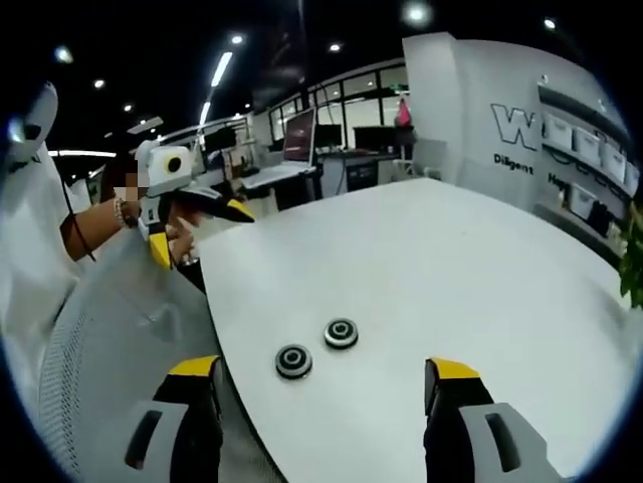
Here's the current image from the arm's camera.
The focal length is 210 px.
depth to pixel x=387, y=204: 68.1 centimetres
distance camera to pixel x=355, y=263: 40.6 centimetres
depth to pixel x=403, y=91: 248.9 centimetres
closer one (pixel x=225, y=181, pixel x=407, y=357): Pixel x=407, y=357
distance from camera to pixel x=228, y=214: 28.2 centimetres
